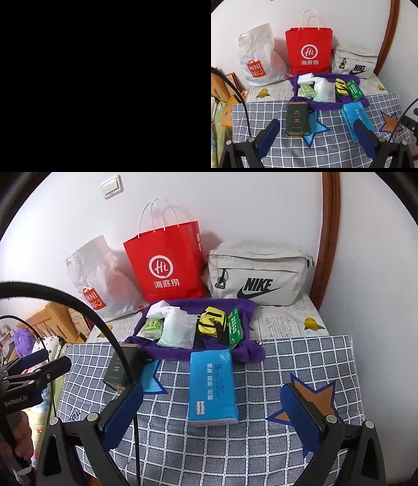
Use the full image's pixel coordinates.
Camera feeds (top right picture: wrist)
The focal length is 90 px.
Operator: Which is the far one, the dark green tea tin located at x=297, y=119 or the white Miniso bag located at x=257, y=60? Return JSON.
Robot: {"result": "white Miniso bag"}
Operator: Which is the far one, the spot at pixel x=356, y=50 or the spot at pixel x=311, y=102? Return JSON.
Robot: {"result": "spot at pixel x=356, y=50"}
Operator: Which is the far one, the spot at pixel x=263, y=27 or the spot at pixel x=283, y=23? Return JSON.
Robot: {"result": "spot at pixel x=283, y=23"}
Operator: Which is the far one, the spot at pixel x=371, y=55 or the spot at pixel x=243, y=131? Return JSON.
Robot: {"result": "spot at pixel x=371, y=55"}
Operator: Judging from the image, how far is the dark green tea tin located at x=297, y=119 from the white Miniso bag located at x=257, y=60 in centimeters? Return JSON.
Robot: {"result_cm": 31}
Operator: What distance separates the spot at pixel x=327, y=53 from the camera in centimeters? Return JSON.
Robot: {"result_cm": 47}
